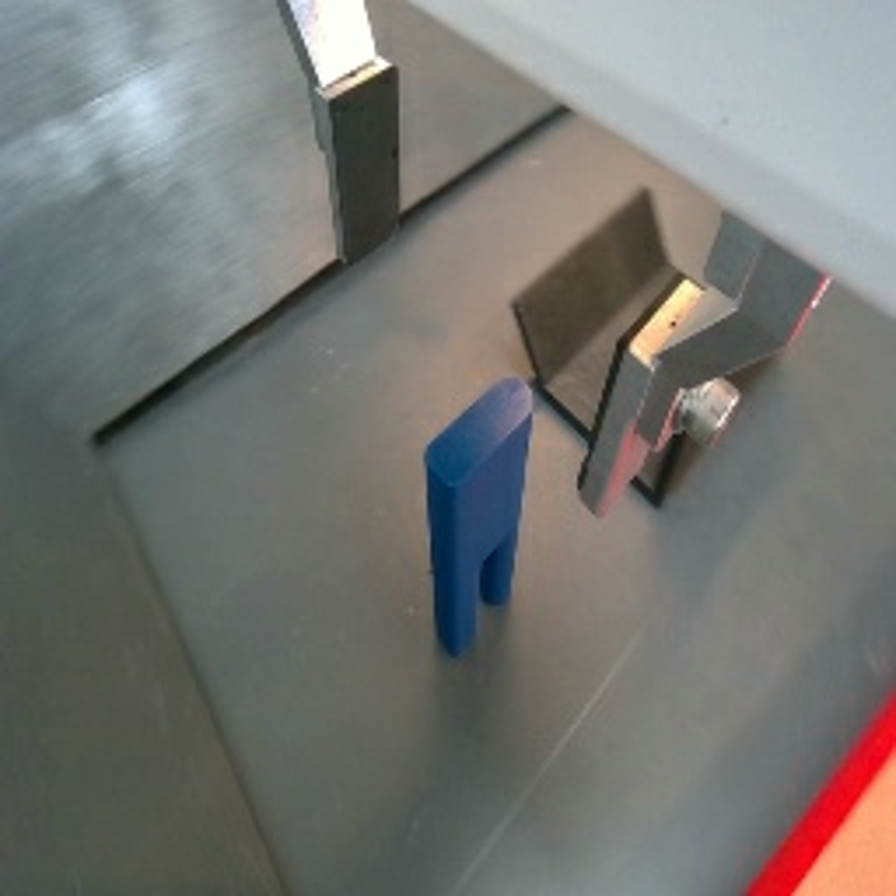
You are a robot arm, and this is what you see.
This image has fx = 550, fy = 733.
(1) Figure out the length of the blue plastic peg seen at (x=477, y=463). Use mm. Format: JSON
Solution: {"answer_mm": 99}
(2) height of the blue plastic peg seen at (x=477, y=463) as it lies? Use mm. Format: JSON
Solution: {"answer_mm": 100}
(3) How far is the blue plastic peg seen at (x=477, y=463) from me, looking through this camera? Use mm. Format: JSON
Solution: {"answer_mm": 167}
